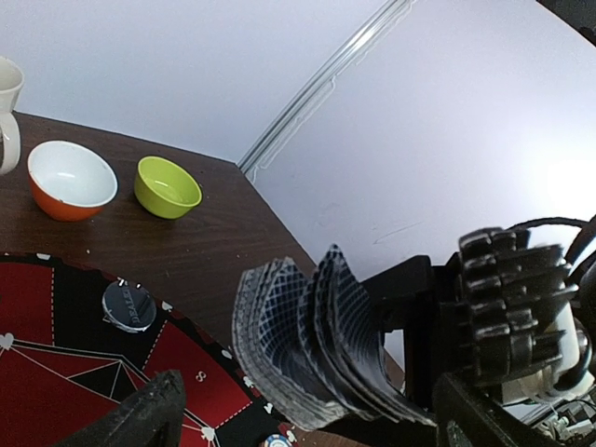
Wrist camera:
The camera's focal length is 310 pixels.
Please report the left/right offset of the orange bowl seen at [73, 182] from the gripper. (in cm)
30.3 to the left
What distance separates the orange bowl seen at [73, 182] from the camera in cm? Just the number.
31.9
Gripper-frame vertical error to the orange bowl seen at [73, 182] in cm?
1.1 up
